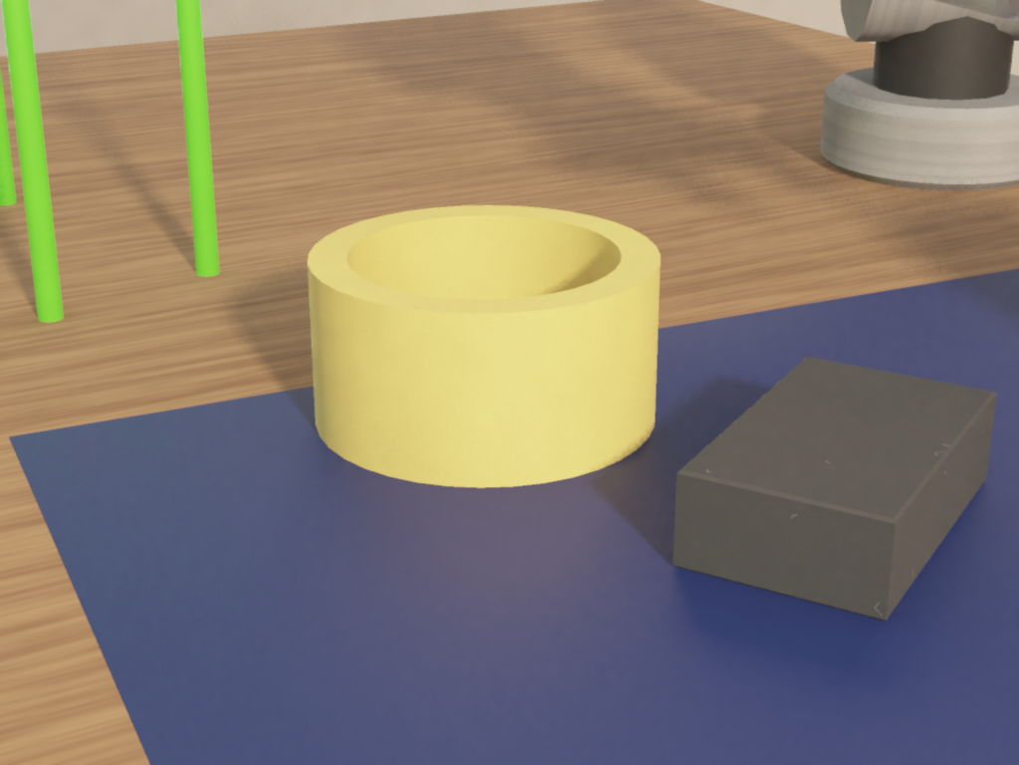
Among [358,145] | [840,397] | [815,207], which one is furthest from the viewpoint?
[358,145]

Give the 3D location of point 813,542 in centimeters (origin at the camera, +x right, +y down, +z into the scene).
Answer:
(6.8, 3.6, 36.8)

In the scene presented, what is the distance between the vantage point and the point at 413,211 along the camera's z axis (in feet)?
1.626

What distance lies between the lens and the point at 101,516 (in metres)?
0.415

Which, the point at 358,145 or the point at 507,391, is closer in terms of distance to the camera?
the point at 507,391

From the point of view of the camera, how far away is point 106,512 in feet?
1.367

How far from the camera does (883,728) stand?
1.075ft

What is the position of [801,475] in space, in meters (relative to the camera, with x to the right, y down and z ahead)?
(0.067, 0.021, 0.377)

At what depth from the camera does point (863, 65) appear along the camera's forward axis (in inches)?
37.08

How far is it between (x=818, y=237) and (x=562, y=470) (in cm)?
24.0

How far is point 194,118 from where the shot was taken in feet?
1.871

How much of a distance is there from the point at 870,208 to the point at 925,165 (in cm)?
3.9

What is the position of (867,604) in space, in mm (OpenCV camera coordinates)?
(79, 49, 366)

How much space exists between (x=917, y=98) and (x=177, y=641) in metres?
0.457

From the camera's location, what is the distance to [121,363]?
0.513 meters

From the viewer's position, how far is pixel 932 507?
38.5 centimetres

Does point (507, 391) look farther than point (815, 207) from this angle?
No

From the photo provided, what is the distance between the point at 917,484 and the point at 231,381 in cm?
21.8

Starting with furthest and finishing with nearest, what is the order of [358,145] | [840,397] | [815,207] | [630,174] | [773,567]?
[358,145] > [630,174] > [815,207] > [840,397] > [773,567]

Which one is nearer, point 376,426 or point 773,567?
point 773,567

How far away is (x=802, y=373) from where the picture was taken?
435 mm

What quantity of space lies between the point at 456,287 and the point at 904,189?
275 mm

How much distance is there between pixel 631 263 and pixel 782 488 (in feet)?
0.329
